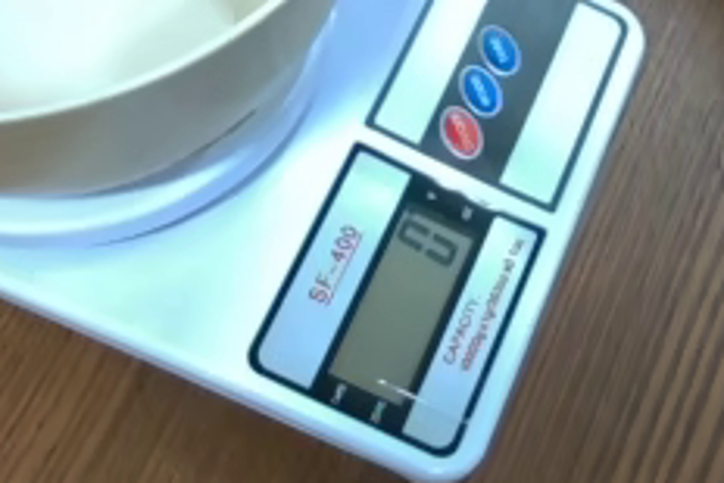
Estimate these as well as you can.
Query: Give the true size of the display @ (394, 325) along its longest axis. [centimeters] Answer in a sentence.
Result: The span of the display @ (394, 325) along its longest direction is 5.0 cm.
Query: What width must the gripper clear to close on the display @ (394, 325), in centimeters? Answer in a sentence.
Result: For the display @ (394, 325), the width is 2.0 cm.
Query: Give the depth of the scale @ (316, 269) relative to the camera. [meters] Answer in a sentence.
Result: Looking through the camera, the scale @ (316, 269) is about 0.256 m away.
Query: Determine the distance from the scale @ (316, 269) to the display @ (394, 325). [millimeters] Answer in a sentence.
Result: A string stretched from the scale @ (316, 269) to the display @ (394, 325) would measure 24 mm.
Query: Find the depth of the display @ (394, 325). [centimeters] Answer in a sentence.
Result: The display @ (394, 325) has a depth from the camera of 25.5 cm.
